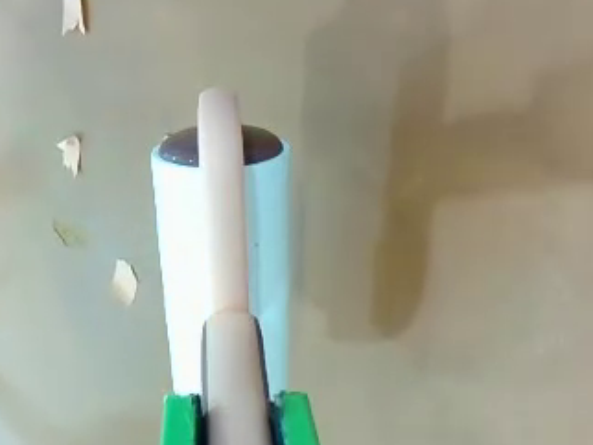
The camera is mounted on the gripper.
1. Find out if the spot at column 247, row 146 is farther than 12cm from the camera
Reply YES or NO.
YES
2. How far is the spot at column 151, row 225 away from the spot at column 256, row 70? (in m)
The actual distance between the spot at column 151, row 225 and the spot at column 256, row 70 is close to 0.118m.
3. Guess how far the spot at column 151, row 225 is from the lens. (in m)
Along the camera's viewing axis, the spot at column 151, row 225 is 0.352m out.
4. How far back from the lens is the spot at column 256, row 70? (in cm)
The spot at column 256, row 70 lies at roughly 27.5cm from the camera.
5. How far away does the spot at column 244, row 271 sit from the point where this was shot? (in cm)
The z-distance from the camera to the spot at column 244, row 271 is 16.9cm.
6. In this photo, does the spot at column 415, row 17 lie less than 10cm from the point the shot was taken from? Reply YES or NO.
NO
